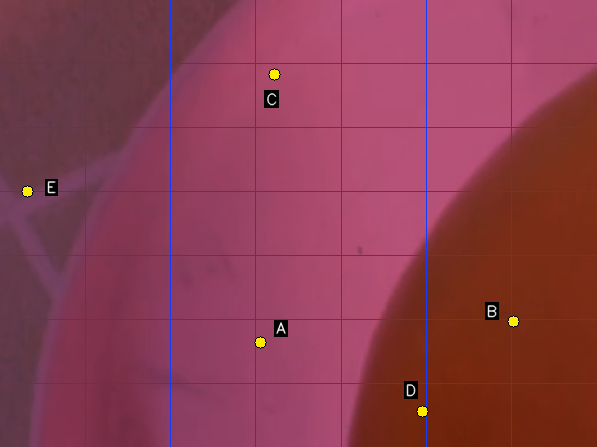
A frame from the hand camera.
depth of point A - 16.4 centimetres
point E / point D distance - 8.5 centimetres
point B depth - 8.7 centimetres
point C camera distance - 15.4 centimetres
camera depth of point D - 9.1 centimetres
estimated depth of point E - 15.6 centimetres
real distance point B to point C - 7.7 centimetres
